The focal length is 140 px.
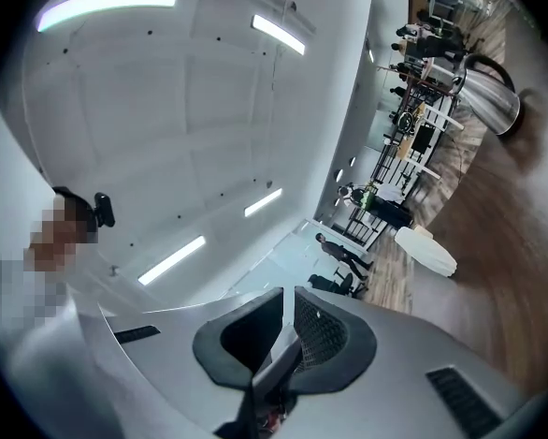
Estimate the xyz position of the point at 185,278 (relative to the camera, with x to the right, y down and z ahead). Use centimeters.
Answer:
(-198.3, 129.8, 278.4)

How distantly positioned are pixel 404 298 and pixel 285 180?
13.533 feet

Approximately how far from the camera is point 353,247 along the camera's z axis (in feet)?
13.170

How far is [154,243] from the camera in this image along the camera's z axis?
7.748ft

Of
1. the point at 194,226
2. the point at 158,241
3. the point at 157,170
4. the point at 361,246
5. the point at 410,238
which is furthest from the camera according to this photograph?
the point at 361,246

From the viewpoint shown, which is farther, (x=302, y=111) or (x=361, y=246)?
(x=361, y=246)

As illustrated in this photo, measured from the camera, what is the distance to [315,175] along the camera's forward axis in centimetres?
392.9

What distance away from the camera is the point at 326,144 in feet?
10.804

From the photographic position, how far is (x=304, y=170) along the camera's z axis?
4.051 m

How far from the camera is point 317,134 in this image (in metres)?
3.269

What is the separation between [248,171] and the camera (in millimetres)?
3541

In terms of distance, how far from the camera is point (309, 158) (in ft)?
12.339

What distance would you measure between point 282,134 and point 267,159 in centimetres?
81.9

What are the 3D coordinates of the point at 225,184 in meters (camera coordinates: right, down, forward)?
(-1.132, -0.807, 3.212)

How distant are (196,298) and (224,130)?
11.417ft

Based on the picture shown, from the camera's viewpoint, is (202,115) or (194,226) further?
(194,226)

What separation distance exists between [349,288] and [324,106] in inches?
169.11

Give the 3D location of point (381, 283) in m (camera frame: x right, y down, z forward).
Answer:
(1.898, 1.151, 2.008)

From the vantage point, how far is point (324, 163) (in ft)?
11.828

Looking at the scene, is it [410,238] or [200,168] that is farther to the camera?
[200,168]

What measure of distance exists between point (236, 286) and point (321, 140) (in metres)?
4.141

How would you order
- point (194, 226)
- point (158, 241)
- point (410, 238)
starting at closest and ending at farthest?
1. point (410, 238)
2. point (158, 241)
3. point (194, 226)

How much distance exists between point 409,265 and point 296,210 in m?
3.850
